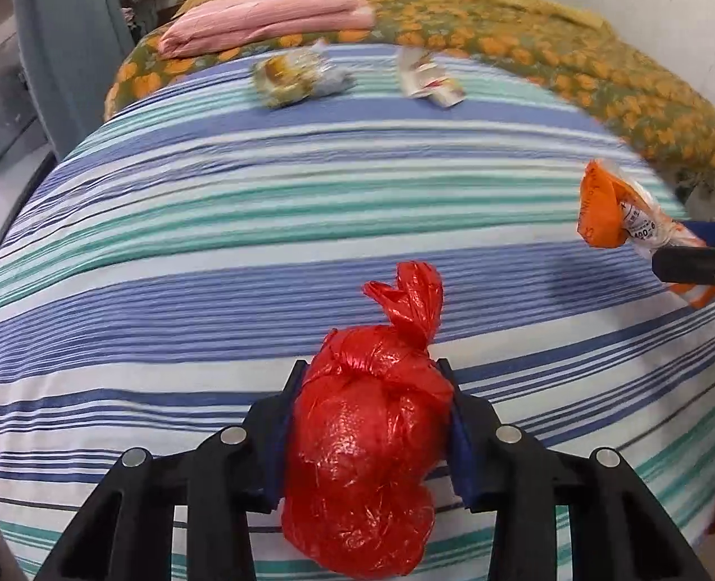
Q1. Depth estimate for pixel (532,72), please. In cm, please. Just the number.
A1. 45.4

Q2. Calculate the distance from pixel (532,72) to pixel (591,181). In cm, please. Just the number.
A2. 49.5

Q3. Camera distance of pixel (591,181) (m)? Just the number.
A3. 0.134

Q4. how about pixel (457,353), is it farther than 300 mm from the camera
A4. no

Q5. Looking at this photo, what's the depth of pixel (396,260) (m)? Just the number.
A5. 0.177

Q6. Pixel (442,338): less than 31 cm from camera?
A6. yes

